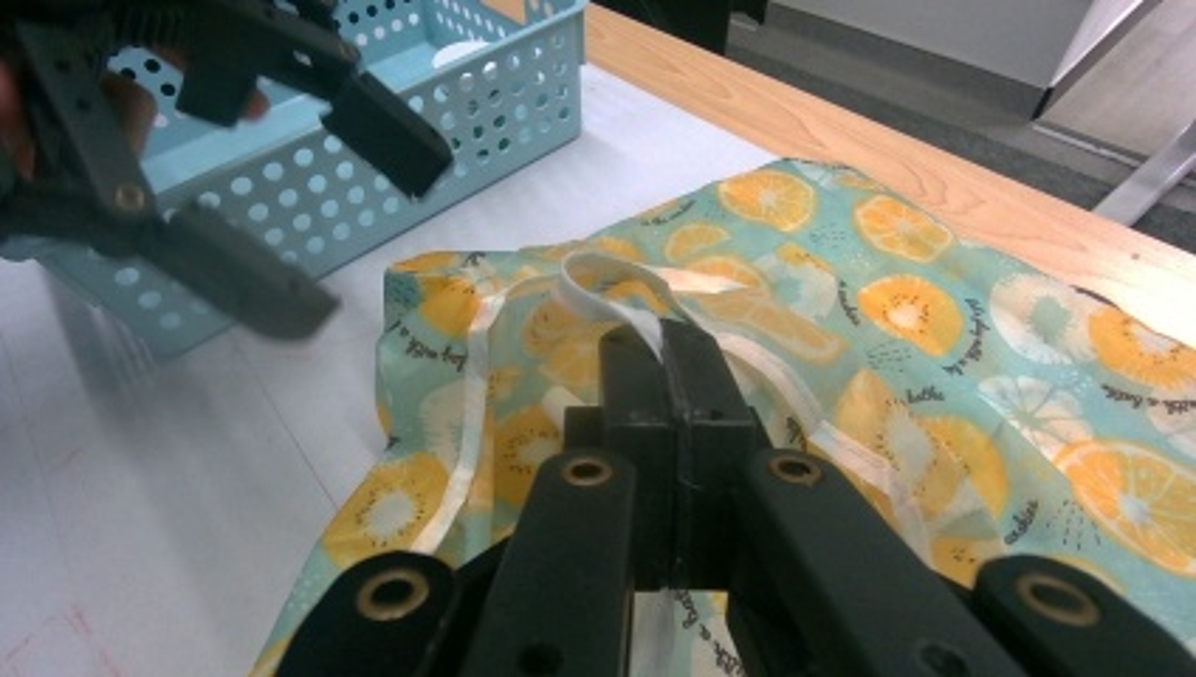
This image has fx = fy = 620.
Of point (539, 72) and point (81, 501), point (539, 72) is higher.
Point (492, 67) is 8.1 centimetres above the table.
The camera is 23.0 centimetres above the table.
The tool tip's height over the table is 14.0 centimetres.
